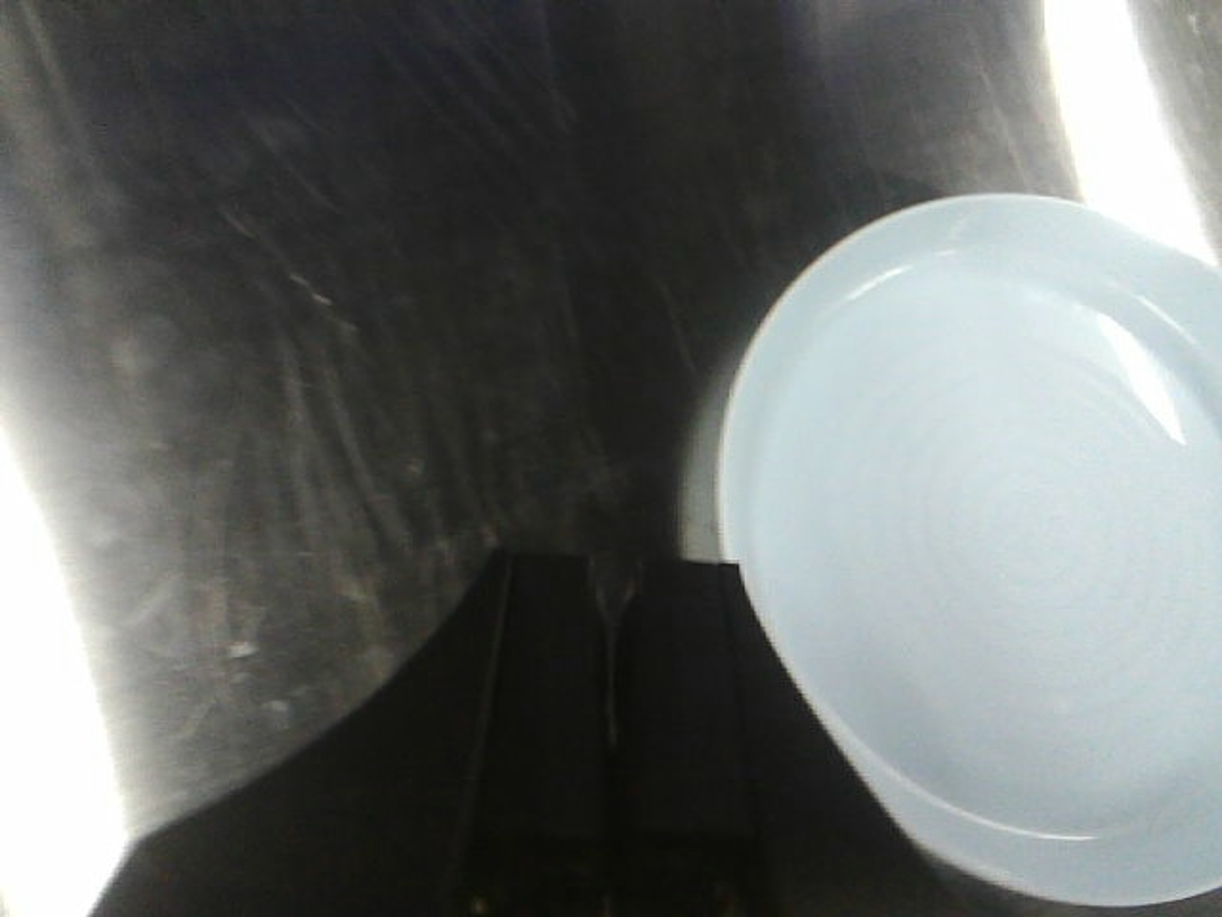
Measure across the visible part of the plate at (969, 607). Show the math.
Physical size ~ 18.5 cm
Endpoints: (969, 197), (969, 872)
Size in pixels = 872 - 197 = 675 px
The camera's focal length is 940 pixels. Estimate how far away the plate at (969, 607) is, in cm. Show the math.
Depth = focal length * physical size / size in pixels = 940 * 18.5 / 675 = 25.8 cm
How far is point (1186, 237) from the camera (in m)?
0.299
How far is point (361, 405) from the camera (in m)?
0.245
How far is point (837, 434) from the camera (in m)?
0.260
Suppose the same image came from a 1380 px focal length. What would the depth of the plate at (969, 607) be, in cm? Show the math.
Depth = focal length * physical size / size in pixels = 1380 * 18.5 / 675 = 37.8 cm
